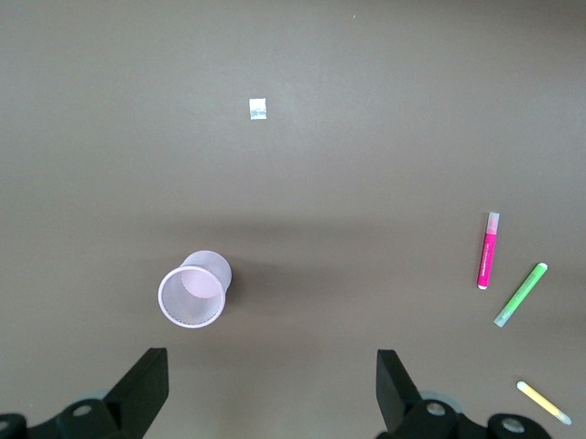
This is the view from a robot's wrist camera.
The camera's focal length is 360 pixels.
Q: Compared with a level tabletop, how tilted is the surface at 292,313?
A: 0 deg
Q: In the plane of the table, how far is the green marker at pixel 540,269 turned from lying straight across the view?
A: 59 deg
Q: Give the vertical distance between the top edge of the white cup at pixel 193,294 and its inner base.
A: 8.9 centimetres
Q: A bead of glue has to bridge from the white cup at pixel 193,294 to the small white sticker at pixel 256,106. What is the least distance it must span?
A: 21.3 centimetres
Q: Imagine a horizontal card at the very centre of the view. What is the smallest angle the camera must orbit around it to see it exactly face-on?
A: 11 deg
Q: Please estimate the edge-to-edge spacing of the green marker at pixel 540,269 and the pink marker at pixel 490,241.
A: 5.5 centimetres
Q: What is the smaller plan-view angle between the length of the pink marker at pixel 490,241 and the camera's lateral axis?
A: 86 deg
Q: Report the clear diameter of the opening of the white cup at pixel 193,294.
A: 8.4 centimetres
